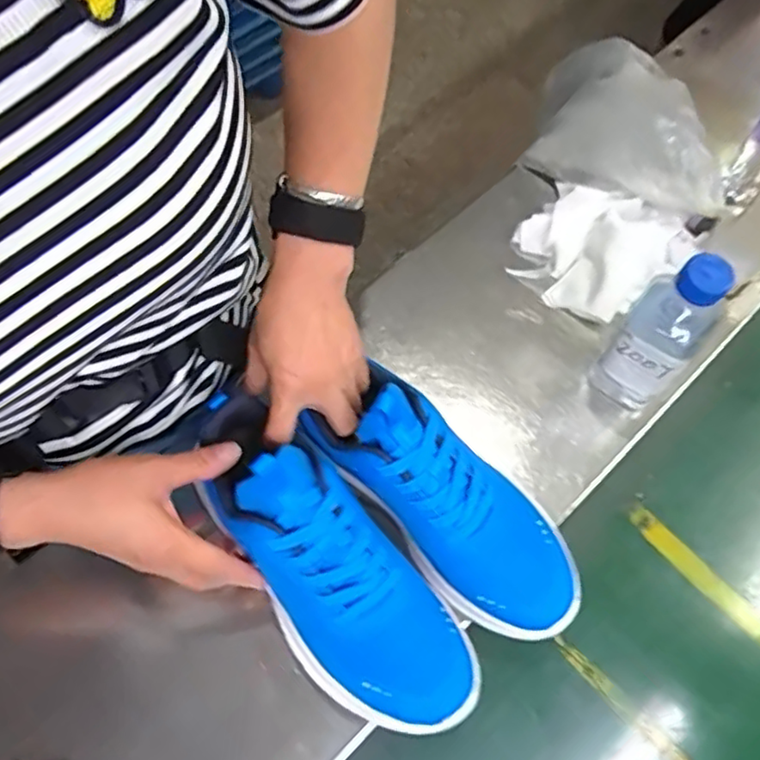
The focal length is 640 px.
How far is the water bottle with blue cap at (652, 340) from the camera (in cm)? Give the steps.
Opposite edges: (716, 254), (614, 400)
Physical size ≈ 13.7 cm
Size in the image = √((716 − 614)² + (400 − 254)²) = 178 px
Distance = focal length × physical size ÷ size in the image = 640 × 13.7 ÷ 178 = 49.3 cm
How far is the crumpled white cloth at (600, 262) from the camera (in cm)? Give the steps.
Opposite edges: (506, 270), (695, 245)
Physical size ≈ 17.9 cm
Size in the image = √((695 − 506)² + (270 − 245)²) = 191 px
Distance = focal length × physical size ÷ size in the image = 640 × 17.9 ÷ 191 = 60.0 cm
